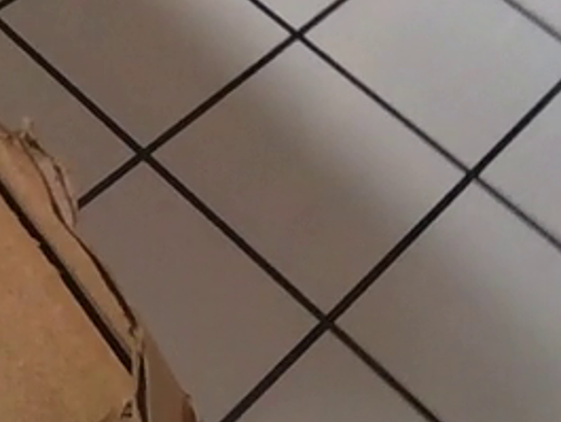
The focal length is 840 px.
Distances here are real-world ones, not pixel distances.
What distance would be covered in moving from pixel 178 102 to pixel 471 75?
0.455 ft

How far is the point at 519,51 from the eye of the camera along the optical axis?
1.382 ft

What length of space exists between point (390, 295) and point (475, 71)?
0.128 meters

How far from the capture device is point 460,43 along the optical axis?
1.365 feet

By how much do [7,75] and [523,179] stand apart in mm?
226

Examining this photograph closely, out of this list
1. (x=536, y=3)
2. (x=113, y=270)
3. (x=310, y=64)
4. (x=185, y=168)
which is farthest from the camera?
(x=536, y=3)

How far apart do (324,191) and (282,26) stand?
8.8 centimetres

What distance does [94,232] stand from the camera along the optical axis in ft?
1.047

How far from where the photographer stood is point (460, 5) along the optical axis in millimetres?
428

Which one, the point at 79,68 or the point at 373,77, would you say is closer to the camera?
the point at 79,68

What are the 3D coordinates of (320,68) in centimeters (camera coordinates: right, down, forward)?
(1.7, -6.4, 38.8)

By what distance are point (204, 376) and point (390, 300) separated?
8.2 cm

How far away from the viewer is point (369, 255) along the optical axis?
345 mm

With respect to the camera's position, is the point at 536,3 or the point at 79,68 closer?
the point at 79,68

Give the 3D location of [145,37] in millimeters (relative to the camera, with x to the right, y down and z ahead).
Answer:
(-61, -78, 373)

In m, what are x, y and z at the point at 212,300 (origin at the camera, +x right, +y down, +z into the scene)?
(-0.026, 0.034, 0.318)

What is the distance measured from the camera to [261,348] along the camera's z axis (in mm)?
314

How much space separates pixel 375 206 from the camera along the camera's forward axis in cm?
35.8

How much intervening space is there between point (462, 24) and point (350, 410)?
8.06 inches

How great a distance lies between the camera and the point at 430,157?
378 millimetres

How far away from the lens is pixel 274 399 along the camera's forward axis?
1.001ft

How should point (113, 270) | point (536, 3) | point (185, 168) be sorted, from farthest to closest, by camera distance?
point (536, 3) → point (185, 168) → point (113, 270)

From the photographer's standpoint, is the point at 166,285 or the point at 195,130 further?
the point at 195,130
